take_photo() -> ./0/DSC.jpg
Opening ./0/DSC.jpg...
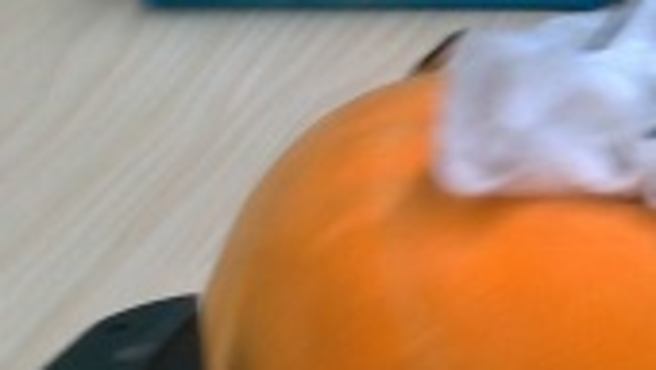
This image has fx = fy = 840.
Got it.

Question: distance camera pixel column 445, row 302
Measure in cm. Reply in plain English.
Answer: Its depth is about 9.2 centimeters.

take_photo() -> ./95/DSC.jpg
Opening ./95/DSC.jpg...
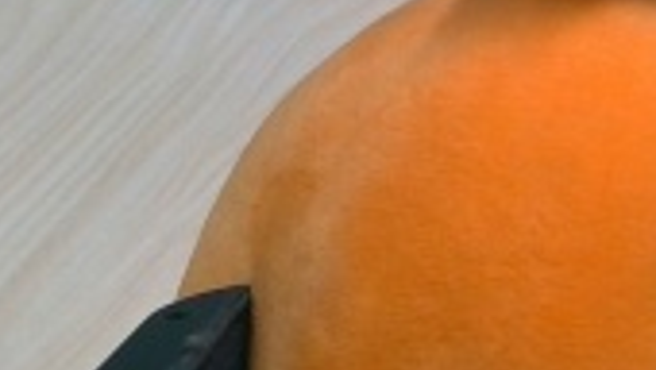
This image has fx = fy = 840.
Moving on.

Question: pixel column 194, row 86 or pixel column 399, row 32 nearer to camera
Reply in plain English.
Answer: Pixel column 399, row 32 is closer.

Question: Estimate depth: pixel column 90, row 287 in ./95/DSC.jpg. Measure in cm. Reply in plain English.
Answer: 22.3 centimeters from the camera.

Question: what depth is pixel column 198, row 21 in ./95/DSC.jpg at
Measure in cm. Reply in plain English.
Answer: About 30.7 centimeters.

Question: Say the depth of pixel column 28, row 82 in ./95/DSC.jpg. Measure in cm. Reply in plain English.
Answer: Close to 28.9 centimeters.

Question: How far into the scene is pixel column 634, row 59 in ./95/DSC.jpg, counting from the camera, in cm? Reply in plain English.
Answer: Approximately 7.7 centimeters.

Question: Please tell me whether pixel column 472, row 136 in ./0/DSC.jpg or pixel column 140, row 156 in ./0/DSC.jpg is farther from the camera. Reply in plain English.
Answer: Pixel column 140, row 156 in ./0/DSC.jpg is further away.

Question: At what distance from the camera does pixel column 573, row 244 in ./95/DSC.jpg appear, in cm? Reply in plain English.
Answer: It's roughly 7.0 centimeters from the lens.

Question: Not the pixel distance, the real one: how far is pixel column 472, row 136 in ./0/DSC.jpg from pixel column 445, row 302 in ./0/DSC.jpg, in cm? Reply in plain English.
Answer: ~2.1 centimeters

